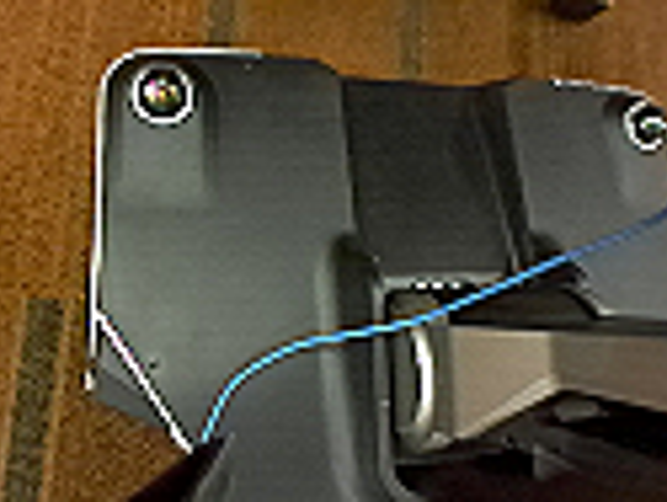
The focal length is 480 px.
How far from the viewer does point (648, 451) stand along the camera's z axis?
24.5 centimetres

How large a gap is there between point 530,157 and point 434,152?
3.98 inches

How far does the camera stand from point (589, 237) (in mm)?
535

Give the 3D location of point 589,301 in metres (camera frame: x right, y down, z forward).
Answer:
(0.252, 0.050, 0.498)

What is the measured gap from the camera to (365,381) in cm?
39.7

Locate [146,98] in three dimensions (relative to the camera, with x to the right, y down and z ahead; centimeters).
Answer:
(-16.5, -13.4, 41.6)

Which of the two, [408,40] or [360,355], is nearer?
[360,355]

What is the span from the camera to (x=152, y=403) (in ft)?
1.217

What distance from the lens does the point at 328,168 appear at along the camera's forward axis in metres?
0.457

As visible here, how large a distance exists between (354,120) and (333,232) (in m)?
0.149

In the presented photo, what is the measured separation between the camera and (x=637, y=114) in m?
0.587

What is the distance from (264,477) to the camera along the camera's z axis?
0.373 metres

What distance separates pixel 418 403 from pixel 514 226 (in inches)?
8.28

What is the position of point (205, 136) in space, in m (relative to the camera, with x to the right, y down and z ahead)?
(-0.116, -0.104, 0.430)

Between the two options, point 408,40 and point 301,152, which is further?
point 408,40

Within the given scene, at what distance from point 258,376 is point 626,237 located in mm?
425

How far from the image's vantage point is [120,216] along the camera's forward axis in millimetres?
397

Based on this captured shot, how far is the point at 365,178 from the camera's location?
50.0cm

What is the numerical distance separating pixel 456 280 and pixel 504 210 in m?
0.102

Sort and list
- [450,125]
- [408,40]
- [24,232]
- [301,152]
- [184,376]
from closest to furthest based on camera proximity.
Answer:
[184,376] → [301,152] → [450,125] → [24,232] → [408,40]

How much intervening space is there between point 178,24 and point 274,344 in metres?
0.563

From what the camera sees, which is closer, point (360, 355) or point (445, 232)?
point (360, 355)

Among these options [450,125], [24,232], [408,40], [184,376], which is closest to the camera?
[184,376]
